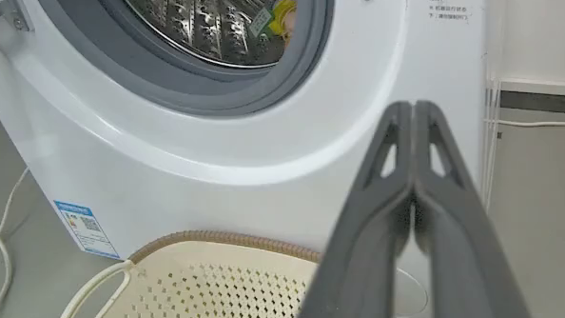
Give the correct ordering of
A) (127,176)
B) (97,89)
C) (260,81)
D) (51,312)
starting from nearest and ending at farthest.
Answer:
1. (260,81)
2. (97,89)
3. (127,176)
4. (51,312)

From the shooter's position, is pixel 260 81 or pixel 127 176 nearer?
pixel 260 81

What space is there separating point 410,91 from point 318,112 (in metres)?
0.115

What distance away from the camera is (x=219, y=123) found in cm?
54.7

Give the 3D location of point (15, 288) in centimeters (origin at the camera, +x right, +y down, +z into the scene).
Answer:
(-40.3, 19.4, 86.9)

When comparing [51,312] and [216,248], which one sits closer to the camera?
[216,248]

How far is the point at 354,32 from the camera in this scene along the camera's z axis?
0.394 meters

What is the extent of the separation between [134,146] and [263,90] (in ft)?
0.704

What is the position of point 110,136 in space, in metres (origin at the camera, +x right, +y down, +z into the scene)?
(-0.200, -0.031, 0.626)

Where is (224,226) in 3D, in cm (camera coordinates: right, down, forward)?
(-6.8, 8.0, 63.2)

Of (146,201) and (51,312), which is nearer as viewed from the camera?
(146,201)

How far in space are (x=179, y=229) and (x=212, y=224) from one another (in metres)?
0.064

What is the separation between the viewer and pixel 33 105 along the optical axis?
0.637m

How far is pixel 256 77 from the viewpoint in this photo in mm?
552

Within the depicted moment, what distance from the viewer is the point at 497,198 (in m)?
0.760

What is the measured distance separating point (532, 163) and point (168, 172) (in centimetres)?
61.7

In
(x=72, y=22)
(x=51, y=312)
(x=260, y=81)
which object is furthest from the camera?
(x=51, y=312)

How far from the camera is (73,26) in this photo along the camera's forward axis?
0.548 meters

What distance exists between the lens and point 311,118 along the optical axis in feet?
1.573

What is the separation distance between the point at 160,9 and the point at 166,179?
0.740 ft

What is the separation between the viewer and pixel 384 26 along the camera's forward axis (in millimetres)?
375

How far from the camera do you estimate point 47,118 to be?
64.4 centimetres

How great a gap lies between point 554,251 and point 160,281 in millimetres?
551
